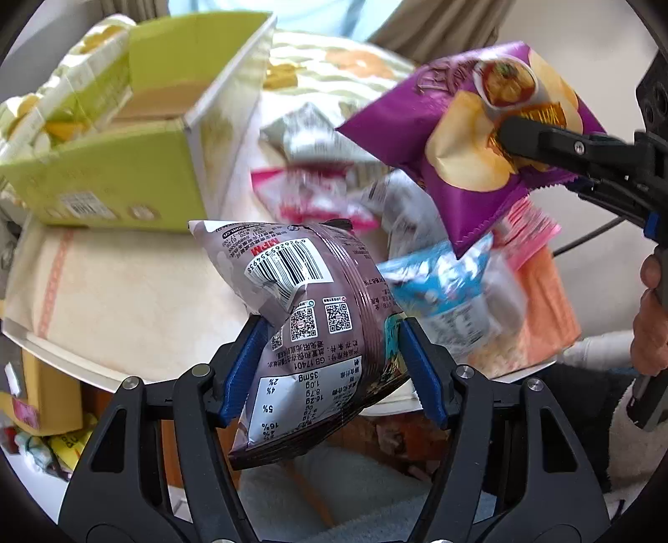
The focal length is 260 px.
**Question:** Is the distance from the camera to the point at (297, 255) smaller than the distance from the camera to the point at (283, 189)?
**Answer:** Yes.

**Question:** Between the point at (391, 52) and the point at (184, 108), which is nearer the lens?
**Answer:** The point at (184, 108).

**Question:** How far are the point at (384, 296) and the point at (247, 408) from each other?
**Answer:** 7.9 cm.

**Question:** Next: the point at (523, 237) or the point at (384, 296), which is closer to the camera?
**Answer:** The point at (384, 296).

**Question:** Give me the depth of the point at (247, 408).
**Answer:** 7.8 cm.

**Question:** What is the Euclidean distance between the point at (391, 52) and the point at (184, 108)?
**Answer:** 125.4 cm.

